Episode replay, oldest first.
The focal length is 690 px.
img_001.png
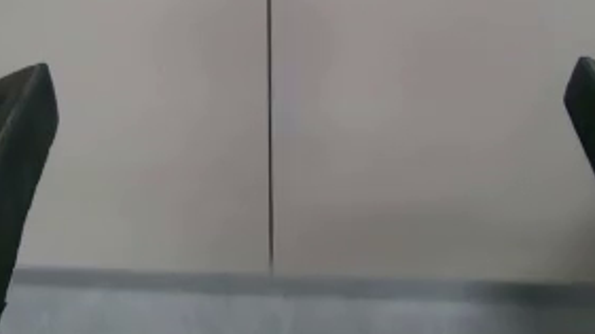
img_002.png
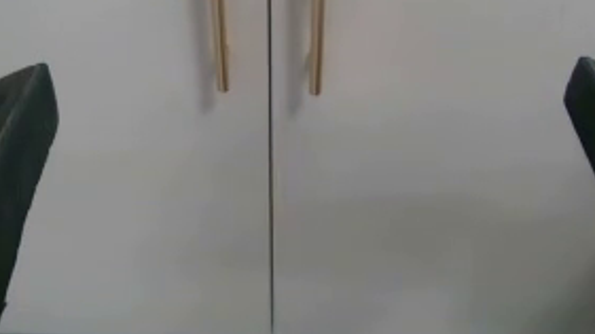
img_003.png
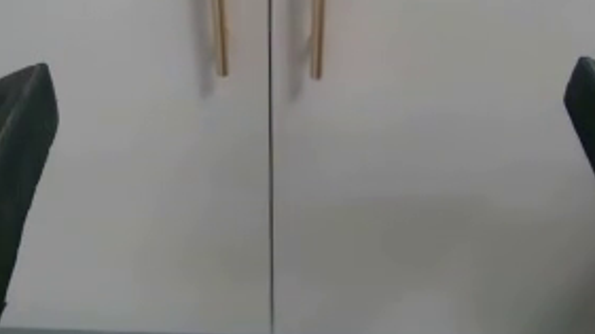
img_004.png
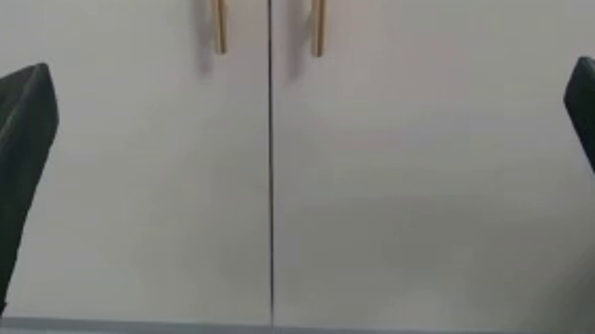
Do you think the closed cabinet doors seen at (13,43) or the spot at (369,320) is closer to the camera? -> the closed cabinet doors seen at (13,43)
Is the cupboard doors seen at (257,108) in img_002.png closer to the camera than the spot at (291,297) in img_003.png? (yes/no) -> yes
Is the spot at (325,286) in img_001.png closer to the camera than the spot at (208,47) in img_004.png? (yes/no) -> no
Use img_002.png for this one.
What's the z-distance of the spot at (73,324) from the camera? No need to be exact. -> 909 millimetres
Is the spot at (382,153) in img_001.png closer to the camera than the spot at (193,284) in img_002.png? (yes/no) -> yes
